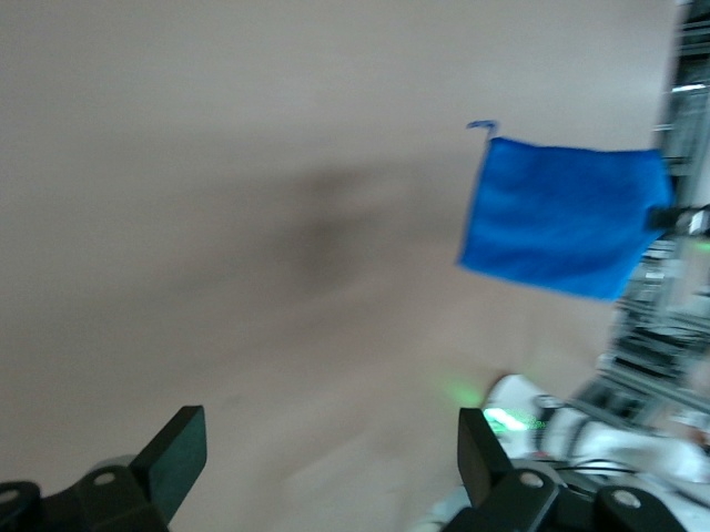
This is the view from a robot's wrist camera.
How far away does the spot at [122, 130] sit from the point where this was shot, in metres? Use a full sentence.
The picture puts the spot at [122, 130] at a depth of 0.413 meters.
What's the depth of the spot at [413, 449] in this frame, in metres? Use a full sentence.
The spot at [413, 449] has a depth from the camera of 0.885 meters.
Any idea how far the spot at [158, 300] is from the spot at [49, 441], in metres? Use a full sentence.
The Euclidean distance from the spot at [158, 300] to the spot at [49, 441] measures 0.175 meters.
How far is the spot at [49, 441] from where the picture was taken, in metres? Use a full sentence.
The spot at [49, 441] has a depth from the camera of 0.438 meters.
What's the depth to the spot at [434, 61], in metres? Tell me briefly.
The depth of the spot at [434, 61] is 0.655 meters.
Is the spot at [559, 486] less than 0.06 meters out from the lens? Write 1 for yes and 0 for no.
0
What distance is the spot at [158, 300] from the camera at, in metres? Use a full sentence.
The distance from the camera to the spot at [158, 300] comes out to 0.474 meters.
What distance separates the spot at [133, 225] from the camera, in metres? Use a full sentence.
The picture puts the spot at [133, 225] at a depth of 0.440 meters.
